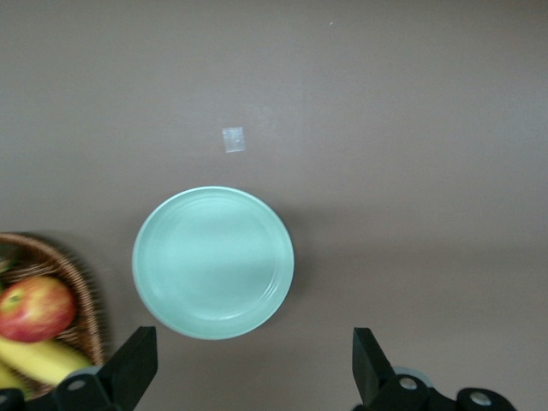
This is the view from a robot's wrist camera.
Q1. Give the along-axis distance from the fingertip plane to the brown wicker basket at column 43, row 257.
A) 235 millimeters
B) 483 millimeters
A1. A

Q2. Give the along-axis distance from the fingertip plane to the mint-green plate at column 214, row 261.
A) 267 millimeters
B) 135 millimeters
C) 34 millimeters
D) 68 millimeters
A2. A

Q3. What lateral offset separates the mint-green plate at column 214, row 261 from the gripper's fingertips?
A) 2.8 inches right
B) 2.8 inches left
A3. B

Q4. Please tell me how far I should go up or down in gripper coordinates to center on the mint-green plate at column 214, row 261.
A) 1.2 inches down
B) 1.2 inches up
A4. A

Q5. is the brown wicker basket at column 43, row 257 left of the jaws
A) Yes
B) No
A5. A

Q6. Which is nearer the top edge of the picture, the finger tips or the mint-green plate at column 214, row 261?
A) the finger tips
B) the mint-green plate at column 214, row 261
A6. B

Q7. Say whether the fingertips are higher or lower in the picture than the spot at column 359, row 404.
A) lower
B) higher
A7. B

